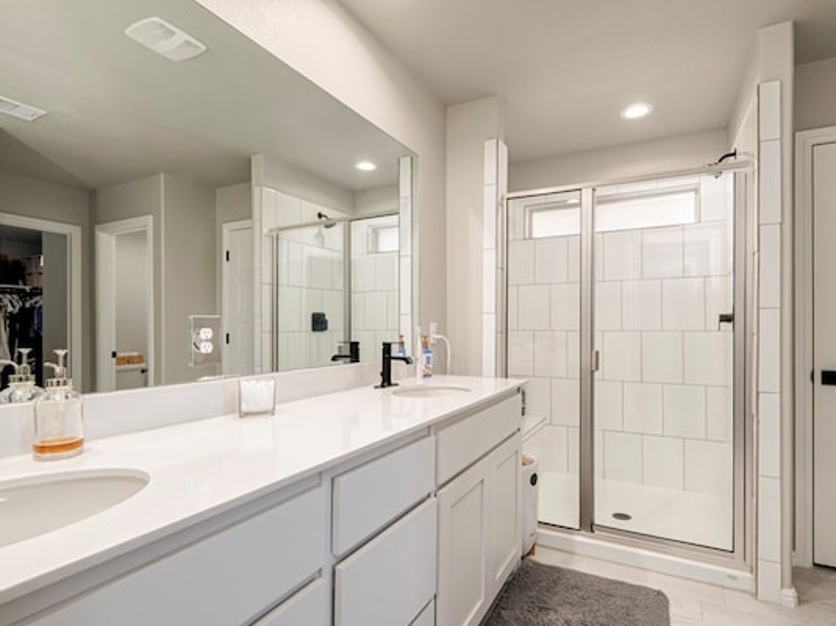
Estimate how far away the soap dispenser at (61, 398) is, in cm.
91.4
